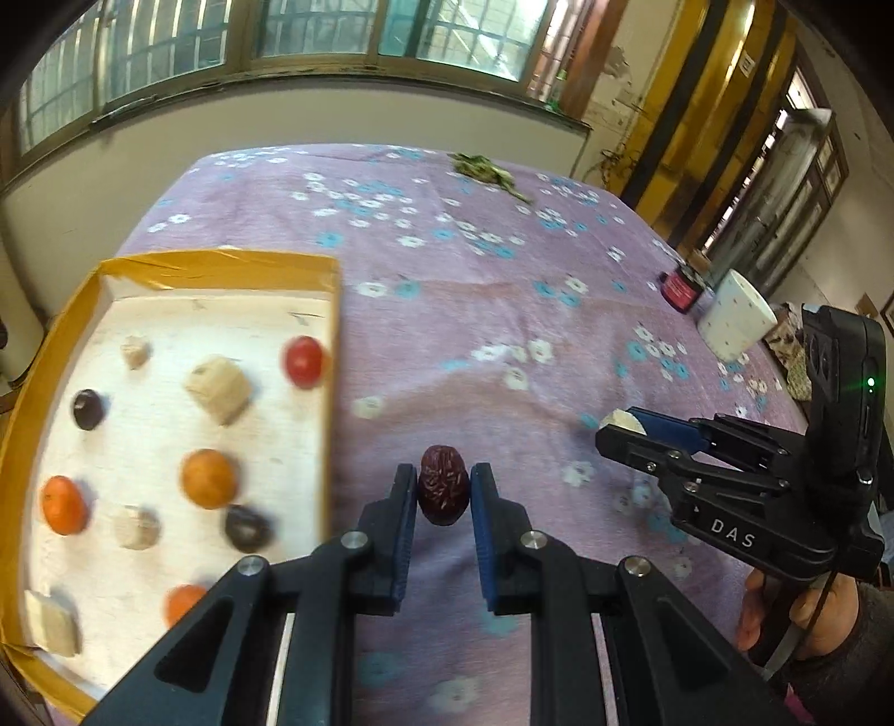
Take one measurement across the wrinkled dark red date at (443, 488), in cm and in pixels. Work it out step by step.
Real size ~ 2.9 cm
Edges: (443, 445), (443, 526)
Apparent size = 526 - 445 = 81 px
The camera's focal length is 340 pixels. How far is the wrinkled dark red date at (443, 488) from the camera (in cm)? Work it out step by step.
Depth = focal length * real size / apparent size = 340 * 2.9 / 81 = 12.2 cm
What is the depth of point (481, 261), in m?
0.325
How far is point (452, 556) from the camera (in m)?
0.166
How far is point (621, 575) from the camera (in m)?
0.062
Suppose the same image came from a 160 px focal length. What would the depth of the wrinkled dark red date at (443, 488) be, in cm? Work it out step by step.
Depth = focal length * real size / apparent size = 160 * 2.9 / 81 = 5.7 cm
